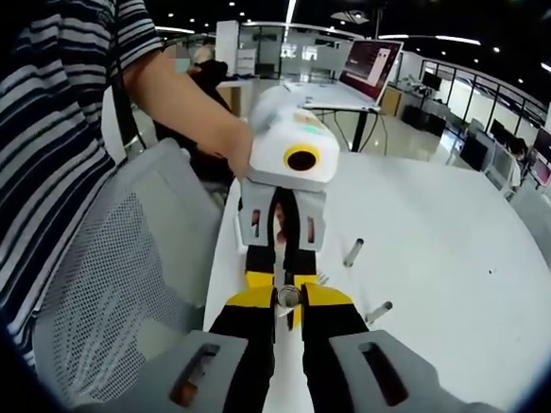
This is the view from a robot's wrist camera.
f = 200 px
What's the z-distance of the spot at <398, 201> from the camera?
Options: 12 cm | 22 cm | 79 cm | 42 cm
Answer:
42 cm
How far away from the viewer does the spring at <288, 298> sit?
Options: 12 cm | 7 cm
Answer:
12 cm
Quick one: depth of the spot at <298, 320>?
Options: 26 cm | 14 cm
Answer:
14 cm
